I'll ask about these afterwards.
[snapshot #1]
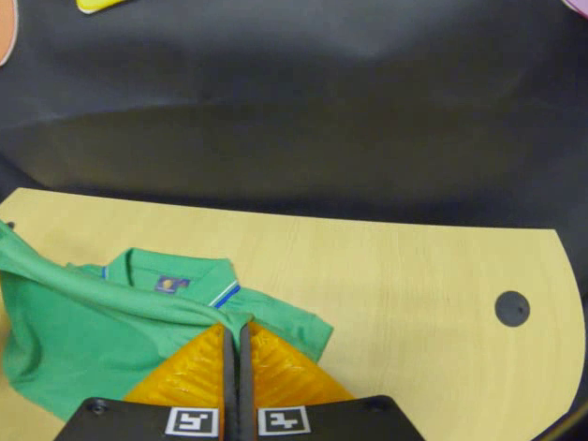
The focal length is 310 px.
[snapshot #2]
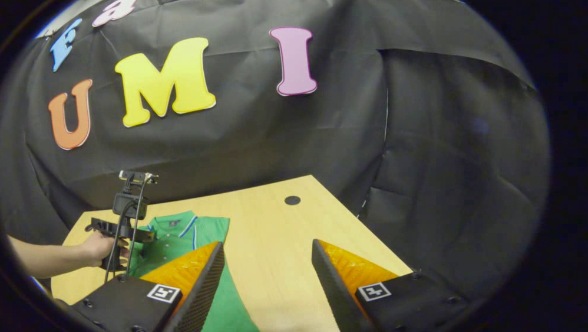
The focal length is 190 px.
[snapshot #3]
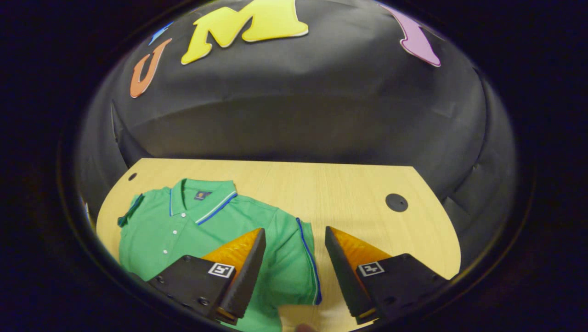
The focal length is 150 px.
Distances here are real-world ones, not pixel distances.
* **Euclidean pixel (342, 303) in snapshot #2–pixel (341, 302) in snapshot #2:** 0.4 centimeters.
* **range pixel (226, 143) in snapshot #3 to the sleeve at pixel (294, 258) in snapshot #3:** 35.2 centimeters.
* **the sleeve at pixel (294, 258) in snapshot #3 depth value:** 16.8 centimeters.
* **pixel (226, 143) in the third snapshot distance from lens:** 37.1 centimeters.
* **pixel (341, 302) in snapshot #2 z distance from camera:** 7.2 centimeters.
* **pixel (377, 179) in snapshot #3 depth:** 30.7 centimeters.
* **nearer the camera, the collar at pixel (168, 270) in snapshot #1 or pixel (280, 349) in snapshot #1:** Pixel (280, 349) in snapshot #1.
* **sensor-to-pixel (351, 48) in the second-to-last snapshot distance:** 63.6 centimeters.
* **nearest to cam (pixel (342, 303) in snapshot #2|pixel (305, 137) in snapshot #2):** Pixel (342, 303) in snapshot #2.
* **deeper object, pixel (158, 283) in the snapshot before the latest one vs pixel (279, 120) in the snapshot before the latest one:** Pixel (279, 120) in the snapshot before the latest one.
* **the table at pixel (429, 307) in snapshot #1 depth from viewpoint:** 29.9 centimeters.
